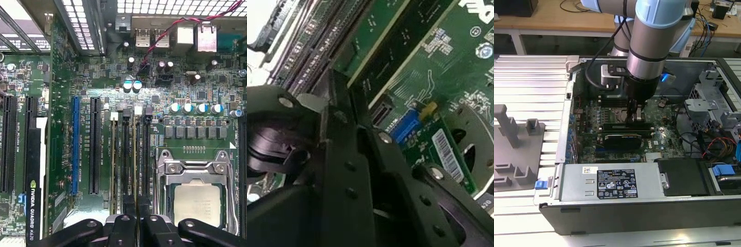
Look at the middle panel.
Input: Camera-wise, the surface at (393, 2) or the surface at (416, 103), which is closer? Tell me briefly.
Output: Looks like the surface at (393, 2).
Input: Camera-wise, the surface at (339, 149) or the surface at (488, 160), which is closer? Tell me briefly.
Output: Looks like the surface at (339, 149).
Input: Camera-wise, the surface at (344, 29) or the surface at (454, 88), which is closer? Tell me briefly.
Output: Looks like the surface at (344, 29).
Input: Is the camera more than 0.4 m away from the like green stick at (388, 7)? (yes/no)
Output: no
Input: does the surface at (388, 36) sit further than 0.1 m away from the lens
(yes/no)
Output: yes
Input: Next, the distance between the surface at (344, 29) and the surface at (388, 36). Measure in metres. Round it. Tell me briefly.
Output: Close to 0.02 m.
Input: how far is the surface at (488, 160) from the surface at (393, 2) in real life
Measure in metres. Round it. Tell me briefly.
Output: roughly 0.08 m
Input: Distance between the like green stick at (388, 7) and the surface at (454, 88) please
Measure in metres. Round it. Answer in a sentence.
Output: They're about 0.06 m apart.
